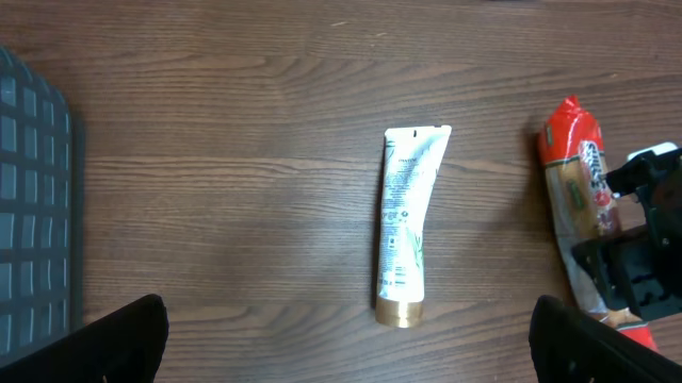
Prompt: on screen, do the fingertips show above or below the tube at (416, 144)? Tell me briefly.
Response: In the photo, the fingertips are below the tube at (416, 144).

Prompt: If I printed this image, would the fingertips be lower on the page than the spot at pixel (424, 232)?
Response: Yes.

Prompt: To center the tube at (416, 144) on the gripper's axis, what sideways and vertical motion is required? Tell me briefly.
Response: Go 0.08 metres right and 0.05 metres down.

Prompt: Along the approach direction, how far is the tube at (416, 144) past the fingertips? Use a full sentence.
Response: The forward offset of the tube at (416, 144) from the gripper's fingertips along the gripper's axis is 0.29 metres.

